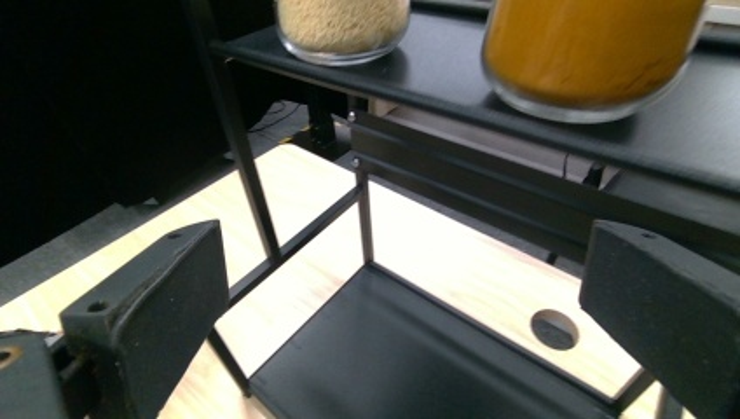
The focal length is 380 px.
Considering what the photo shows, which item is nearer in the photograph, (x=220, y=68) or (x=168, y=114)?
(x=220, y=68)

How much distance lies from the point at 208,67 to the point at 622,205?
0.238 metres

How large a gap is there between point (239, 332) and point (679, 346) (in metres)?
0.392

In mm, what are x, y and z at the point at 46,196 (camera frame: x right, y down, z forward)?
(-1015, -40, 1183)

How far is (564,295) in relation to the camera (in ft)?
1.349

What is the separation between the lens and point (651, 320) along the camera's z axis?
74 mm

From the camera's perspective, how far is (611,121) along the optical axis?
0.400 ft

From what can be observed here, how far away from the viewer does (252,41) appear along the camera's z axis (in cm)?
20.3

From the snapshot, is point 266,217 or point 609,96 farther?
point 266,217

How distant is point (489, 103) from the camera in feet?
0.438

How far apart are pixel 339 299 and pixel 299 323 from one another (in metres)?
0.049

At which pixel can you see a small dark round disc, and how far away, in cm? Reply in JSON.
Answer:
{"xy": [554, 330], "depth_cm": 38.8}

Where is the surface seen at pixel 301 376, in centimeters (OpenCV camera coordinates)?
(-6.2, 15.2, 34.4)

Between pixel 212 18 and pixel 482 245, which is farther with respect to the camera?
pixel 482 245

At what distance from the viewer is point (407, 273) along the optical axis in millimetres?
447

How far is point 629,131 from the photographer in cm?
11.6

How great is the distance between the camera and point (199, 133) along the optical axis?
141.4 cm

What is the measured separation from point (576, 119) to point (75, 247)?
152.4 centimetres
